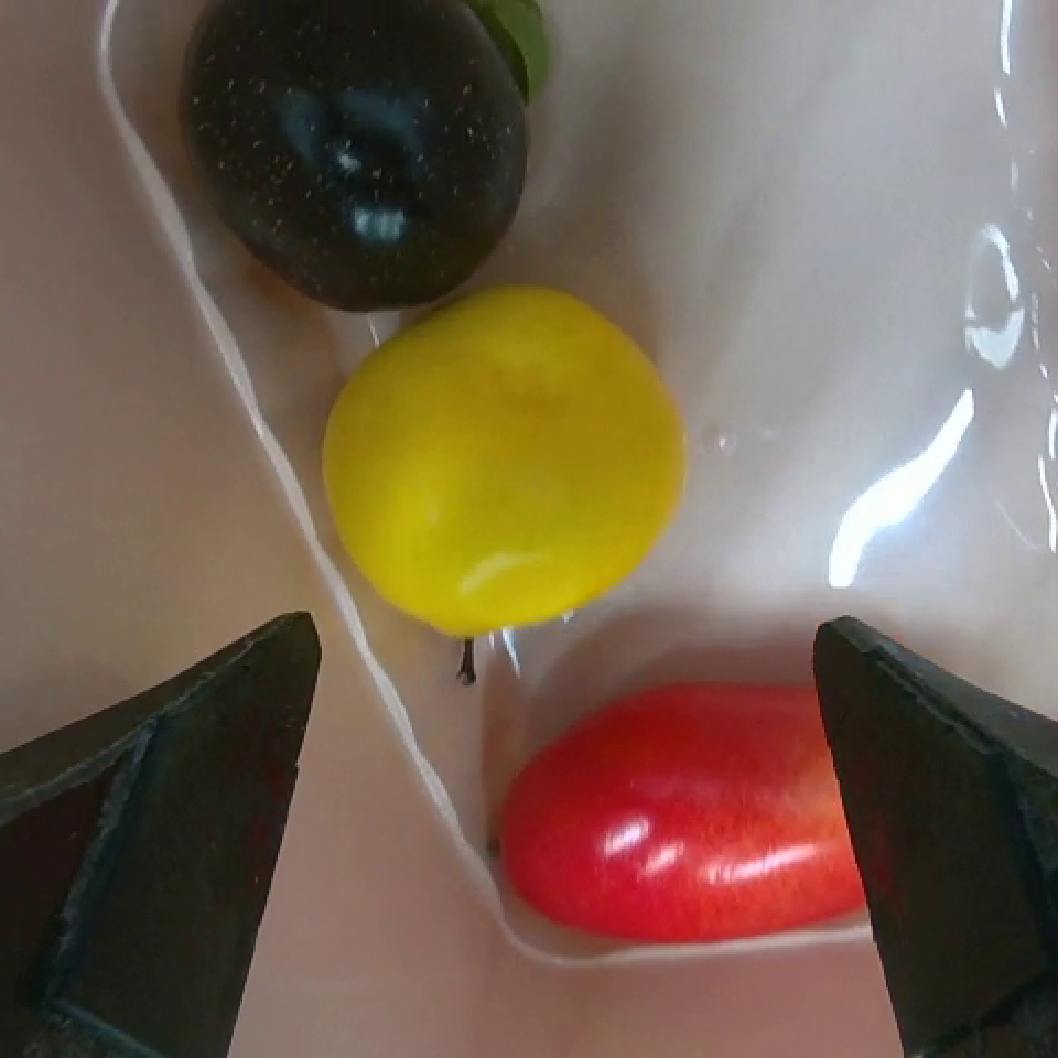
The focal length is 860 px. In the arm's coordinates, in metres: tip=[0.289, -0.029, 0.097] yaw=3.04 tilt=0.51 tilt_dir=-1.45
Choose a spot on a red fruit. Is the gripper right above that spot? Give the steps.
Red fruit: at (686, 814)
Going straight down, the gripper lands at: (580, 597)
Offset right in the image ≈ 0.022 m
Offset up in the image ≈ -0.062 m
Image right, in the arm's axes = (cos(yaw), sin(yaw)) = (cos(3.04), sin(3.04)) = (-0.995, 0.101)
Image up, in the arm's axes = (-sin(yaw), cos(yaw)) = (-0.101, -0.995)
Move = offset right × image right + offset up × image up = 0.022 × (-0.995, 0.101) + (-0.062) × (-0.101, -0.995) = (-0.016, 0.064) m
Target = tip + move = (0.289, -0.029) + (-0.016, 0.064) = (0.273, 0.035) m
Distance to move = √((-0.016)² + 0.064²) = 0.066 m
Lined up (within 0.02 m)? 0.066 ≥ 0.02, so no
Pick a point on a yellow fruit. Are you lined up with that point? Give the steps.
Yellow fruit: at (503, 459)
Going straight down, the gripper lands at: (580, 597)
Offset right in the image ≈ -0.014 m
Offset up in the image ≈ 0.028 m
Image right, in the arm's axes = (cos(yaw), sin(yaw)) = (cos(3.04), sin(3.04)) = (-0.995, 0.101)
Image up, in the arm's axes = (-sin(yaw), cos(yaw)) = (-0.101, -0.995)
Move = offset right × image right + offset up × image up = -0.014 × (-0.995, 0.101) + 0.028 × (-0.101, -0.995) = (0.011, -0.029) m
Target = tip + move = (0.289, -0.029) + (0.011, -0.029) = (0.300, -0.058) m
Distance to move = √(0.011² + (-0.029)²) = 0.031 m
Lined up (within 0.02 m)? 0.031 ≥ 0.02, so no
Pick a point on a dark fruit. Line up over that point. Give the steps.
Dark fruit: at (355, 142)
Going straight down, the gripper lands at: (580, 597)
Offset right in the image ≈ -0.037 m
Offset up in the image ≈ 0.082 m
Image right, in the arm's axes = (cos(yaw), sin(yaw)) = (cos(3.04), sin(3.04)) = (-0.995, 0.101)
Image up, in the arm's axes = (-sin(yaw), cos(yaw)) = (-0.101, -0.995)
Move = offset right × image right + offset up × image up = -0.037 × (-0.995, 0.101) + 0.082 × (-0.101, -0.995) = (0.029, -0.085) m
Target = tip + move = (0.289, -0.029) + (0.029, -0.085) = (0.318, -0.114) m
Distance to move = √(0.029² + (-0.085)²) = 0.090 m
Lined up to begin with (within 0.02 m)? 0.090 ≥ 0.02, so no
